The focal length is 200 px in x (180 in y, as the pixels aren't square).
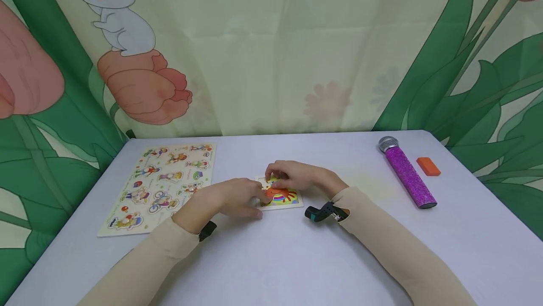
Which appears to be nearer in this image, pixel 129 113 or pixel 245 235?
pixel 245 235

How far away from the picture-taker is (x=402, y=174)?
1.649ft

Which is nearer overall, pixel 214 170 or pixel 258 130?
pixel 214 170

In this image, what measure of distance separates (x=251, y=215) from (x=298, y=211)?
0.357ft

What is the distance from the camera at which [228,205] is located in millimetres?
354

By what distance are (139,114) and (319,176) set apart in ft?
1.791

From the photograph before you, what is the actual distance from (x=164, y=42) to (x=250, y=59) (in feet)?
0.684

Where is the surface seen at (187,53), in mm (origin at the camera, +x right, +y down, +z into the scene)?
(-204, -276, 497)

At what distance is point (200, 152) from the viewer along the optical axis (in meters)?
0.599

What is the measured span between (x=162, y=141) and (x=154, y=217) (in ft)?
0.987

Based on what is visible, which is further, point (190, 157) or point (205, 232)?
point (190, 157)

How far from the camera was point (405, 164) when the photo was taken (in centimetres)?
51.2

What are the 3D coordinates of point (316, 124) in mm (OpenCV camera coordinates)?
(165, -108, 679)

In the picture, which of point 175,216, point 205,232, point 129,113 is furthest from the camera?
point 129,113

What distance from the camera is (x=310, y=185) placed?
0.431m

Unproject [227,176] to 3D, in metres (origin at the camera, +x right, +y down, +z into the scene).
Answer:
(-0.112, 0.069, 0.539)

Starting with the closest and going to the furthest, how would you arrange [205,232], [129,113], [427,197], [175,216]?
[175,216] < [205,232] < [427,197] < [129,113]

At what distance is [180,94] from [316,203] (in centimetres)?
50.4

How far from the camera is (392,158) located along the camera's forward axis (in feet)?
1.776

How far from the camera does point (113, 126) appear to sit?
23.86 inches

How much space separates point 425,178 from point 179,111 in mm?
727

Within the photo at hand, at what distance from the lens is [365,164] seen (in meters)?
0.562

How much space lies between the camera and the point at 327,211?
1.297ft
